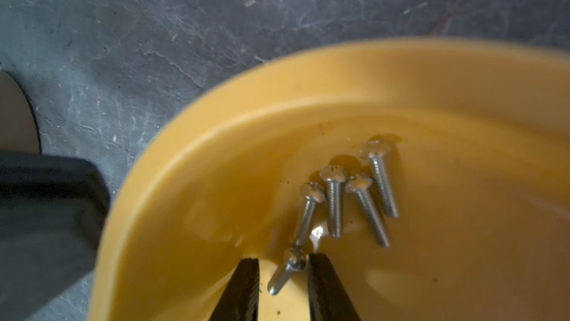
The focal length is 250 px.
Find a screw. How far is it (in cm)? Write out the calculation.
Location: (360, 182)
Edges: (353, 176), (388, 234)
Apparent size = sqrt((388 - 353)^2 + (234 - 176)^2) = 68 px
Physical size ≈ 2.2 cm
Depth = focal length * physical size / apparent size = 250 * 2.2 / 68 = 8.1 cm
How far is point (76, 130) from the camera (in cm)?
15.3
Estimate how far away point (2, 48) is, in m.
0.175
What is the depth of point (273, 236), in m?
0.099
